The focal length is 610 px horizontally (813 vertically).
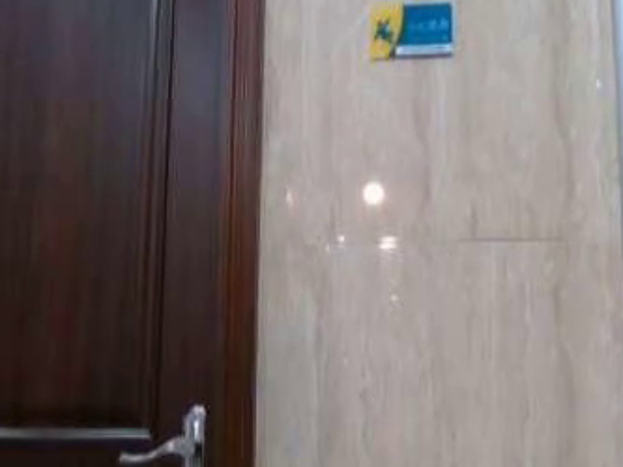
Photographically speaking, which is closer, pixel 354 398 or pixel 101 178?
pixel 354 398

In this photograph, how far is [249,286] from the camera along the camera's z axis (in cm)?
88.0

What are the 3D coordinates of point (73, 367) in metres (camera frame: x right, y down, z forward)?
(-0.392, 0.169, 1.030)

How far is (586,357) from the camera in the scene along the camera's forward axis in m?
0.801

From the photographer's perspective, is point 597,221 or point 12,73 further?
point 12,73

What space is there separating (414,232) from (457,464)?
0.255m

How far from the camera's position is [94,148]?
1.101m

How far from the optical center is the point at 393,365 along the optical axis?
0.844 metres

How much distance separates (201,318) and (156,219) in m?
0.153

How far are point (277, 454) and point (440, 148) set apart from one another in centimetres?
40.9

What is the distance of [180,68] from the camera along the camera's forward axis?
1099 millimetres

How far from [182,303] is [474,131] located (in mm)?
509

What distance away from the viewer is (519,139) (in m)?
0.880

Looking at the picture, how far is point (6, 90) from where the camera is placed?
114.9 centimetres

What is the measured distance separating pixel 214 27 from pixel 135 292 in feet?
1.209

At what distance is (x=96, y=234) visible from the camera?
107.0cm

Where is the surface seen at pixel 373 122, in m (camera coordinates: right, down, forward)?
(0.094, -0.123, 0.922)

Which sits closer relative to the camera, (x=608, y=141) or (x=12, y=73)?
(x=608, y=141)

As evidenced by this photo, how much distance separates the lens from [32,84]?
1.143m

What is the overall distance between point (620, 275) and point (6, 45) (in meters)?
1.077

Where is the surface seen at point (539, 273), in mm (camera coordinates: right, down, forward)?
(324, 42, 835)
